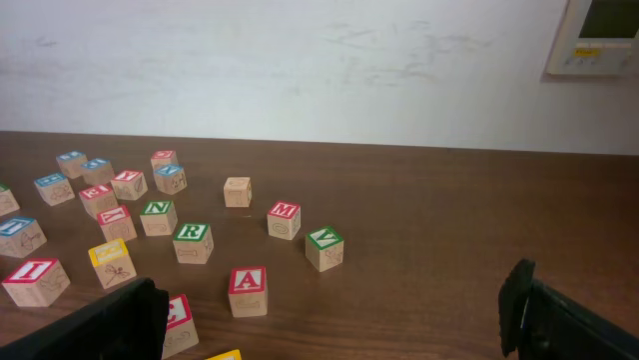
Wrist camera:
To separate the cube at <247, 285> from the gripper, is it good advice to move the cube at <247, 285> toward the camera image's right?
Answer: No
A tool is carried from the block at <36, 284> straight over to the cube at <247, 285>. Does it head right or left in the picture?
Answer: Right
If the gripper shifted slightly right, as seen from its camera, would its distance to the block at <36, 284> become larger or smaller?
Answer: Larger
